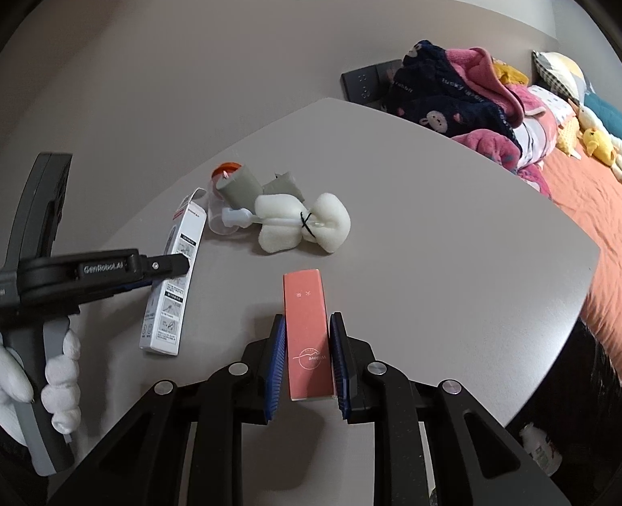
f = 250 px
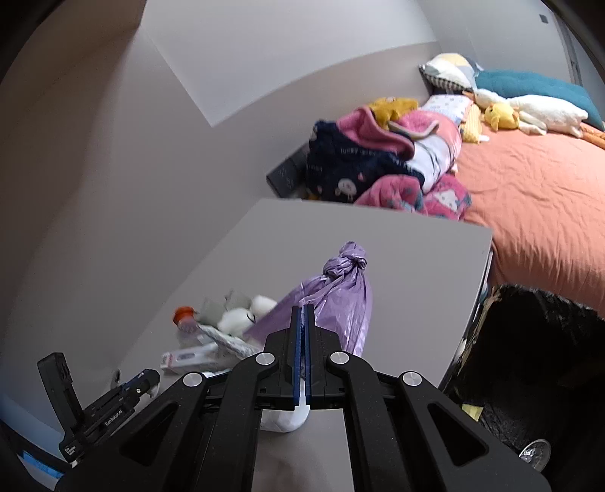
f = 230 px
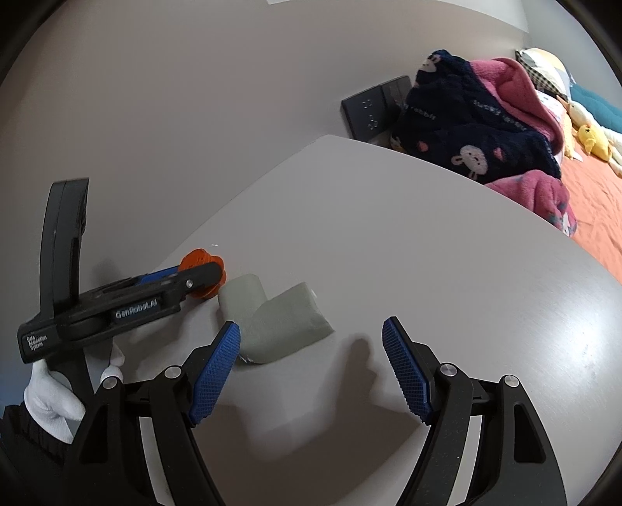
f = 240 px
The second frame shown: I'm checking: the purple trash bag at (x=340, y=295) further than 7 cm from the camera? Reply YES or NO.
YES

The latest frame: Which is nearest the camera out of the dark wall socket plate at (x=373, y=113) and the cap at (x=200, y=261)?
The cap, it seems.

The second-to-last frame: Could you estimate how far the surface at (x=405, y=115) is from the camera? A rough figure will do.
The camera is 58 cm from the surface at (x=405, y=115).

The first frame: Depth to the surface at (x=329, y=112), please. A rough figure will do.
About 36 cm.

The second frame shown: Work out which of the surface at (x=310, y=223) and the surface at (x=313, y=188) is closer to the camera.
The surface at (x=310, y=223), by the look of it.

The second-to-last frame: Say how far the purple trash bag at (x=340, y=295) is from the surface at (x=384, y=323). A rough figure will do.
Looks like 8 cm.

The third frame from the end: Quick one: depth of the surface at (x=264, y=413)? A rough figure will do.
Roughly 6 cm.

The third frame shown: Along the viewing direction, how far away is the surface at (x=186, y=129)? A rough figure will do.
The surface at (x=186, y=129) sits about 21 cm away.

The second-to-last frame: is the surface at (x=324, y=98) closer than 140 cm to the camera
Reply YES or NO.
YES

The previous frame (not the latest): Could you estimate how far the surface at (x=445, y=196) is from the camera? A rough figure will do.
Close to 50 cm.

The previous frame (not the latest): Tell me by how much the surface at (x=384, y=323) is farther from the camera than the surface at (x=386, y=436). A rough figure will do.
Roughly 17 cm farther from the camera.

